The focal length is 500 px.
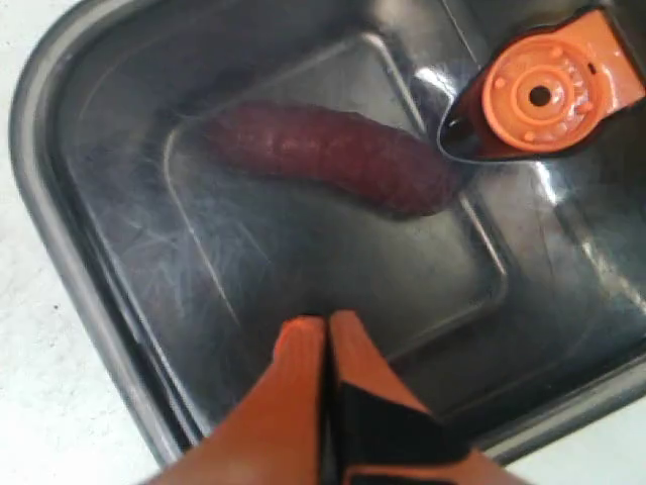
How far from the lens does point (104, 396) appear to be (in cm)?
18.5

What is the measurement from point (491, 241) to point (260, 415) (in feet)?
0.44

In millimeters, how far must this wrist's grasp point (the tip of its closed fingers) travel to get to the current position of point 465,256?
87

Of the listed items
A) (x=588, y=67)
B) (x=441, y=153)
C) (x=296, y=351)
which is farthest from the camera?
(x=441, y=153)

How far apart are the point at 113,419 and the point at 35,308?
50mm

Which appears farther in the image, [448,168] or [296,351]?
[448,168]

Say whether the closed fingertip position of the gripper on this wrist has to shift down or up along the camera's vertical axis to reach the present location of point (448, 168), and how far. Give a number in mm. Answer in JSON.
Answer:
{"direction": "up", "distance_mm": 51}

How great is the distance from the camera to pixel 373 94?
0.19 metres

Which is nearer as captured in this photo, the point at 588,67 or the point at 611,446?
the point at 588,67

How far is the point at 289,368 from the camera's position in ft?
0.29

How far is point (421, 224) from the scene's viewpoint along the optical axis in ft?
0.61

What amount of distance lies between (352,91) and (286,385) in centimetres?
13.1

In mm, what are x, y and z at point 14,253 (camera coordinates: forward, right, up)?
(187, -114, -12)

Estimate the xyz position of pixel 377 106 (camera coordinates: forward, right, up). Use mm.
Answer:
(188, 21, 43)

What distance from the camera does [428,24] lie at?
0.19 metres

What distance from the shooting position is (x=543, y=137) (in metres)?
0.12

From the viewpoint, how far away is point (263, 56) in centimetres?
18.8

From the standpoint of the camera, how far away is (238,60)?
0.615 feet

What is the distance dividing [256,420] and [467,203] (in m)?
0.14

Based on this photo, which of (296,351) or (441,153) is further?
(441,153)

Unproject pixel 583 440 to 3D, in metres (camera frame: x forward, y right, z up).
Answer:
(0.186, 0.097, -0.081)

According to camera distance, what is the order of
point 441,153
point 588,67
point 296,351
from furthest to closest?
point 441,153
point 588,67
point 296,351

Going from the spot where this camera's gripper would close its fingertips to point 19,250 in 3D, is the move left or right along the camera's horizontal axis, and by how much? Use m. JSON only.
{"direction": "left", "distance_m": 0.114}

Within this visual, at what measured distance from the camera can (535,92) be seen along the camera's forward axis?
0.12m

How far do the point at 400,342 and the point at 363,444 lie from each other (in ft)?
0.39

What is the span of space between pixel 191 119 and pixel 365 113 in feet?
0.22

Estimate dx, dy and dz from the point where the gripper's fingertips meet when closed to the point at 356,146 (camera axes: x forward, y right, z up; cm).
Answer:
(6.1, 1.1, 5.9)
